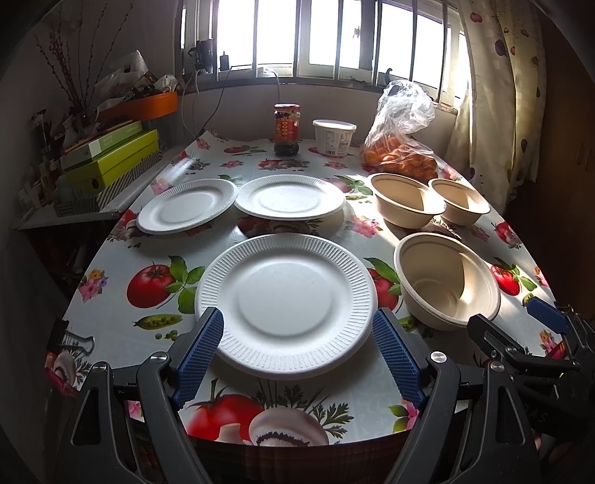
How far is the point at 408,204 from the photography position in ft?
1.178

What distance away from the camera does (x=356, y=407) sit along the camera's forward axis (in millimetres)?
142

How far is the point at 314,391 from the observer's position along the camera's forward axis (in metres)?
0.153

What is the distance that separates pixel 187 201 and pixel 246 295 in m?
0.239

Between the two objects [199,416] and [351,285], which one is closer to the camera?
[199,416]

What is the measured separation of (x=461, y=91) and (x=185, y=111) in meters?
1.153

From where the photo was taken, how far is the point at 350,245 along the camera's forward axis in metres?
0.289

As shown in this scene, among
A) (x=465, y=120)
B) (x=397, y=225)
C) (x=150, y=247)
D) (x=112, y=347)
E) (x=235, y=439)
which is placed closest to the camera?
(x=235, y=439)

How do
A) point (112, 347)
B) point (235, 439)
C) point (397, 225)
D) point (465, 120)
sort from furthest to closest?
1. point (465, 120)
2. point (397, 225)
3. point (112, 347)
4. point (235, 439)

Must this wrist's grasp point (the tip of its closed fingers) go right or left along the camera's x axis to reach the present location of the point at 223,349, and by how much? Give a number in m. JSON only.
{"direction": "left", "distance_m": 0.058}

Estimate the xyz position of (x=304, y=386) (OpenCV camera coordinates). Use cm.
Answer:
(0.7, 10.7, 15.7)

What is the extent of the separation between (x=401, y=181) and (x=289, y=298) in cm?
29.0

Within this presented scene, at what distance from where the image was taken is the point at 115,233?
283 millimetres

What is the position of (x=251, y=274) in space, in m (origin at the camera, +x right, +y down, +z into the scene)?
(-0.049, 0.026, 0.246)

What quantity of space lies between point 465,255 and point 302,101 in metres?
0.701

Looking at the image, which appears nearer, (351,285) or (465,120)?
(351,285)

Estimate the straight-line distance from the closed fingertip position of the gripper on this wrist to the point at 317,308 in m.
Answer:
0.090

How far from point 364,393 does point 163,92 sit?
0.865 metres

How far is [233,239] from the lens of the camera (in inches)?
11.55

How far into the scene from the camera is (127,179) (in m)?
0.445

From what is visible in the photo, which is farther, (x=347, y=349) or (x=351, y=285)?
(x=351, y=285)

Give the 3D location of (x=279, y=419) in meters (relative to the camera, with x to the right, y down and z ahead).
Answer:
(-0.012, 0.125, 0.135)

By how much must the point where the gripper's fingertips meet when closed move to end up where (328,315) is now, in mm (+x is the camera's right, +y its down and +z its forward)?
(31, 27, 77)

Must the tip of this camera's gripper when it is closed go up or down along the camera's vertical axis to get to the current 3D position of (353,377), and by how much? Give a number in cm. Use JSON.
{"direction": "down", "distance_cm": 6.9}

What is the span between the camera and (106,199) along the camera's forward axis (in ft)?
1.238

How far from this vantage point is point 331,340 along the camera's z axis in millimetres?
182

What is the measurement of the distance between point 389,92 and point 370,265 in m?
0.478
